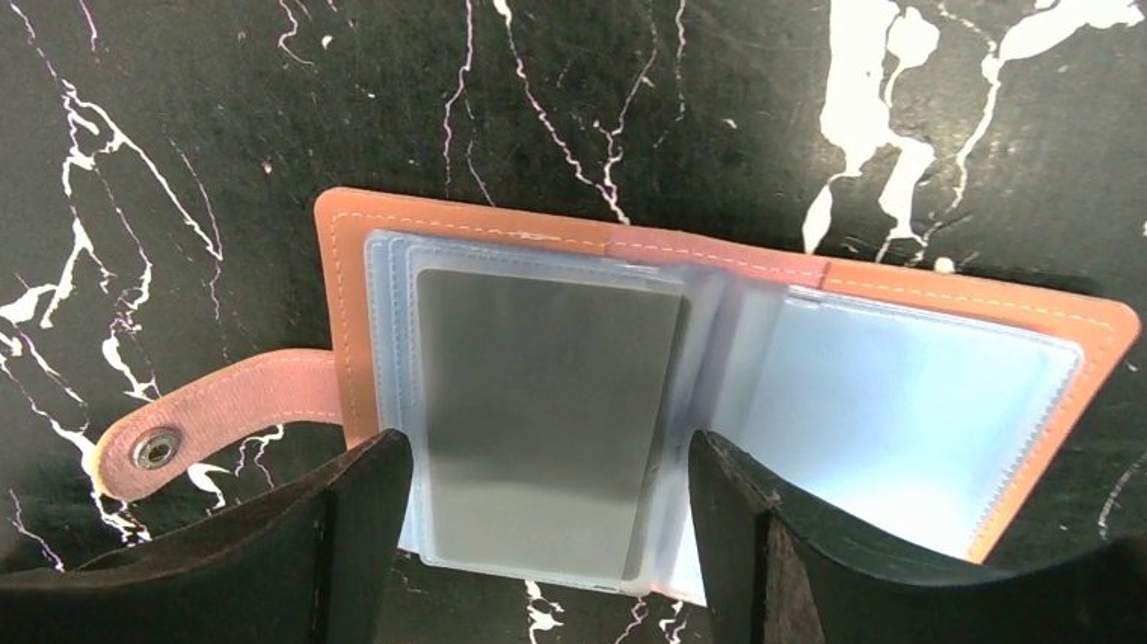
To grasp the dark grey card at pixel (544, 362), the gripper must open about 54 millimeters.
